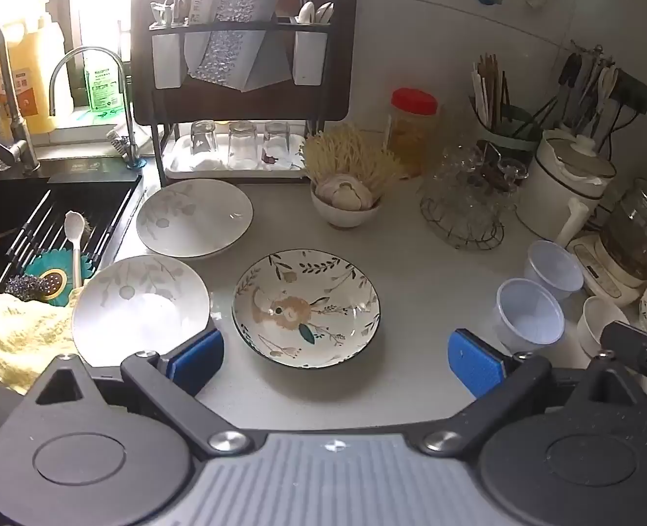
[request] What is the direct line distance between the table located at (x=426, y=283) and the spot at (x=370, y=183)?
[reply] Approx. 17.5 cm.
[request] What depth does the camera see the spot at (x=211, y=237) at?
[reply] Approx. 55.1 cm.
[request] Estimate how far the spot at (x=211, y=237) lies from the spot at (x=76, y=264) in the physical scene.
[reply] Approx. 27.1 cm.
